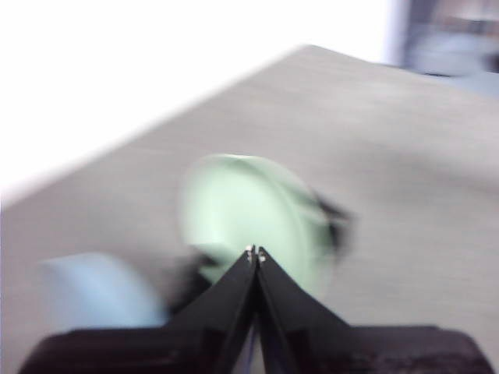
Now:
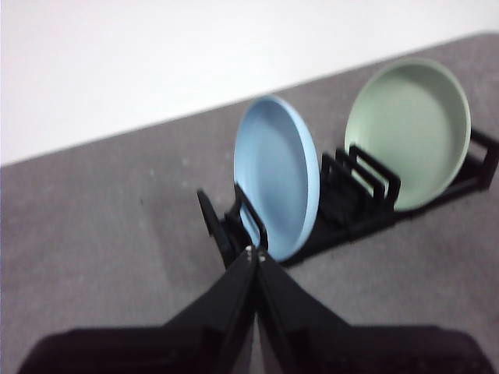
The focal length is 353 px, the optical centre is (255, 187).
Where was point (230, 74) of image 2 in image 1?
[65, 154]
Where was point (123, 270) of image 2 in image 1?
out of view
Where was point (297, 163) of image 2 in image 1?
hidden
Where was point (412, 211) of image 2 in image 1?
hidden
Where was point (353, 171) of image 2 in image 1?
hidden
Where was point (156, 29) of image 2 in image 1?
out of view
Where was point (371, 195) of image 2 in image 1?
hidden
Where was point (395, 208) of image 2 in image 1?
hidden
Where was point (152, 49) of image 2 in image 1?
out of view
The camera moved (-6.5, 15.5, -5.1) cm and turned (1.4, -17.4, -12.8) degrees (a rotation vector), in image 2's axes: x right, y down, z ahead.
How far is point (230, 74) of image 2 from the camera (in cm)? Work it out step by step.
Match in image 1: (65, 154)
Lens distortion: small
Corrected for the turn = (65, 154) rotated by (-1.4, 17.4, 12.8) degrees = (196, 140)
Disparity in y = 140 - 74 = 66 px
Pixels from centre = 140 - 187 = -47 px
Depth = (focal length * move down - pixels from centre * move ahead) / disparity = (353 * 15.5 - (-47) * (-5.1)) / 66 = (5471.5 - 239.7) / 66 = 5231.8 / 66 = 79.3 cm
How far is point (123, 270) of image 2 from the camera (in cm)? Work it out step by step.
Match in image 1: out of view, so can't triangulate
Depth: about 47.4 cm
